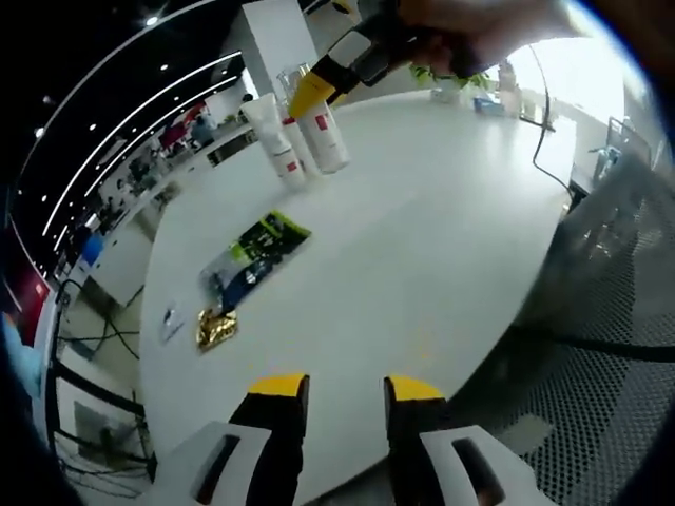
**Check whether the white table located at (x=422, y=232) lies at a greater depth than the held bottle located at (x=328, y=135). True or false?**
true

**Please determine how far apart the held bottle located at (x=328, y=135) and the point at (x=305, y=192) are. A rough figure will do.**
8 inches

**Depth of the tube located at (x=271, y=135) from the viewer? A rough figure will do.**
11 inches

